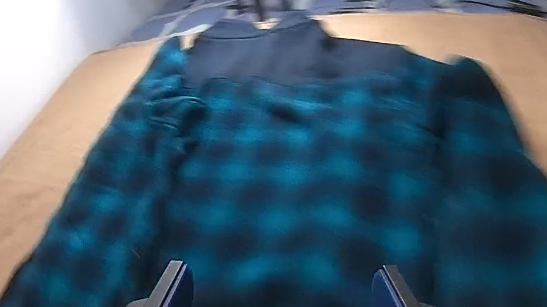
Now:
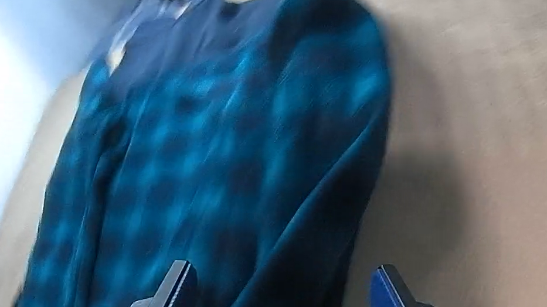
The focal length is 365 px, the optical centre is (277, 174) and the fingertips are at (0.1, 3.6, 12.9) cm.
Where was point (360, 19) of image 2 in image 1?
[496, 98]
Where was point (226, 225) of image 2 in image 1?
[351, 241]
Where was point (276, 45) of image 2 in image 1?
[403, 93]
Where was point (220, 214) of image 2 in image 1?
[345, 230]
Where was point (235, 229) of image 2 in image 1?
[360, 250]
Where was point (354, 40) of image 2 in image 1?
[493, 115]
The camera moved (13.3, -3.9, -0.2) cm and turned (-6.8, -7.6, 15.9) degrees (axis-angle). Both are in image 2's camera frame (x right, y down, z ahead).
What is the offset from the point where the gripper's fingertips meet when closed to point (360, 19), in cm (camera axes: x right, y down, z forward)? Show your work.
Same point in image 1: (496, 98)
Lens distortion: too large to triangulate
Estimated depth ≈ 26.4 cm
Right of the camera ≈ 6.6 cm
Down from the camera ≈ -12.3 cm
From the fingertips = (right, down, depth) - fingertips = (6.6, -12.3, 26.4) - (0.1, 3.6, 12.9) = (6.5, -15.9, 13.5) cm
Between the fingers? no
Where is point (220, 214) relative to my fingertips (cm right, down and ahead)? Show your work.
Same point in image 1: (345, 230)
Lens distortion: small
Corrected for the turn = (345, 230) rotated by (6.8, 7.6, -15.9) degrees = (403, 160)
Shift in x = 403 - 220 = 183 px
Pixels from centre = 403 - 277 = 126 px
Depth = (focal length * move right - pixels from centre * move ahead) / shift = (365 * 13.3 - 126 * (-0.2)) / 183 = (4854.5 - (-25.2)) / 183 = 4879.7 / 183 = 26.7 cm
Right of the camera = (x - centre x) * depth / focal length = (220 - 277) * 26.7 / 365 = -4.2 cm
Down from the camera = (y - centre y) * depth / focal length = (214 - 174) * 26.7 / 365 = 2.9 cm
From the fingertips = (right, down, depth) - fingertips = (-4.2, 2.9, 26.7) - (0.1, 3.6, 12.9) = (-4.3, -0.7, 13.8) cm
Between the fingers? no
